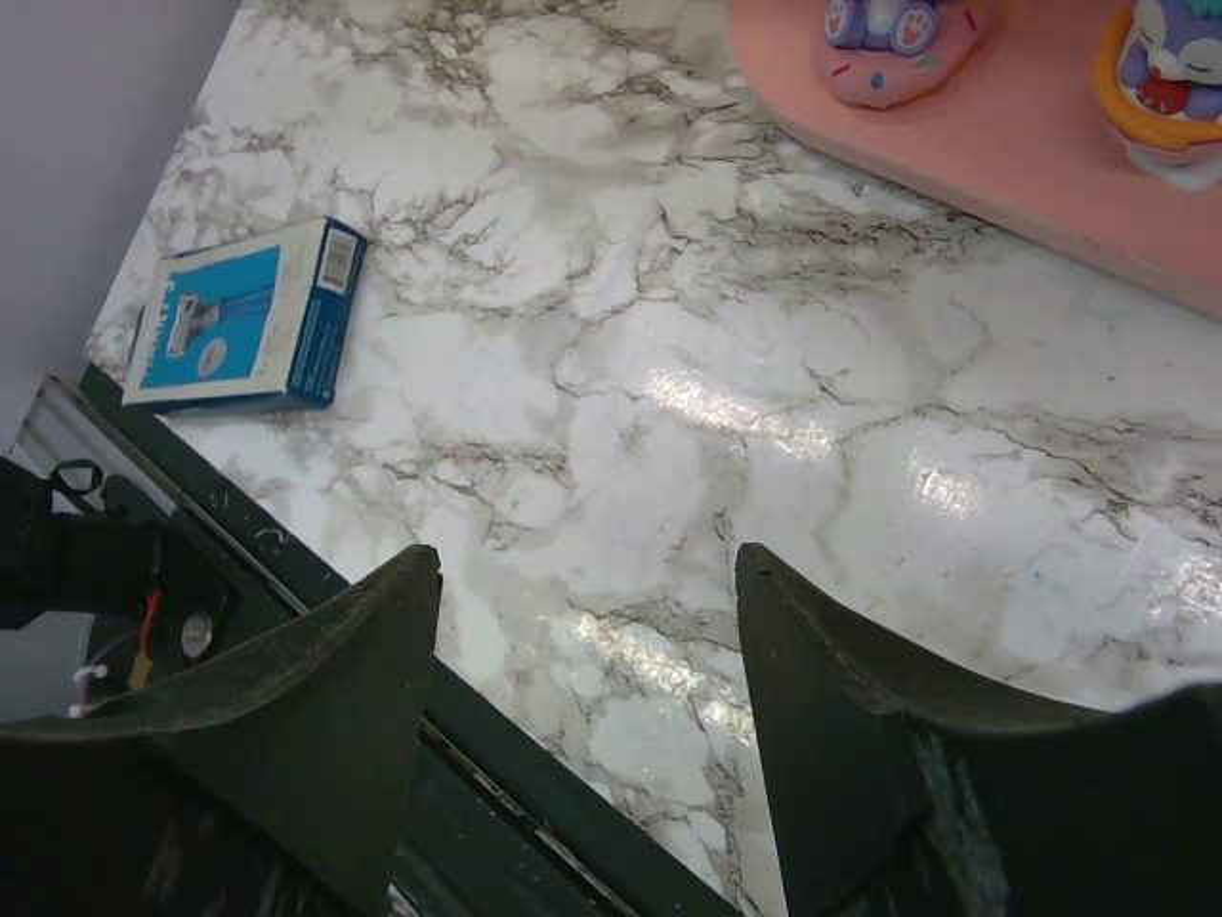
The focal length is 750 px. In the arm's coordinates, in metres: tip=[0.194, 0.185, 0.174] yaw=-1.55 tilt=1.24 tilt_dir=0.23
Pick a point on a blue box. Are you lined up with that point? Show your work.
Blue box: pixel (243, 323)
Where the gripper would land if lowered straight down: (818, 625)
Gap right in the image ≈ -0.342 m
Gap up in the image ≈ 0.206 m
Image right, in the arm's axes = (cos(yaw), sin(yaw)) = (cos(-1.55), sin(-1.55)) = (0.021, -1.000)
Image up, in the arm's axes = (-sin(yaw), cos(yaw)) = (1.000, 0.021)
Move = gap right × image right + gap up × image up = -0.342 × (0.021, -1.000) + 0.206 × (1.000, 0.021) = (0.199, 0.346) m
New position = tip + move = (0.194, 0.185) + (0.199, 0.346) = (0.393, 0.531) m
Length of the move = √(0.199² + 0.346²) = 0.399 m
Lined up (within 0.02 m)? 0.399 ≥ 0.02, so no
